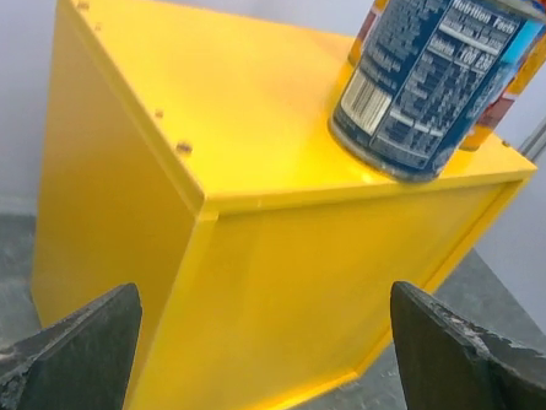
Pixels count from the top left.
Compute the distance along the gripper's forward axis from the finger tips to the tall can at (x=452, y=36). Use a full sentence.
The approach depth from the fingertips to the tall can at (x=452, y=36) is about 15.3 cm.
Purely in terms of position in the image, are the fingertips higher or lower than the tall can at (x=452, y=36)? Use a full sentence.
The fingertips are lower in the image.
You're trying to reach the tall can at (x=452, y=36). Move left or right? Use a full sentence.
To grasp the tall can at (x=452, y=36), the jaws have to slide right.
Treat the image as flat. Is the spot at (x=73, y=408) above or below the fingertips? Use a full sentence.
In the image, the spot at (x=73, y=408) is below the fingertips.
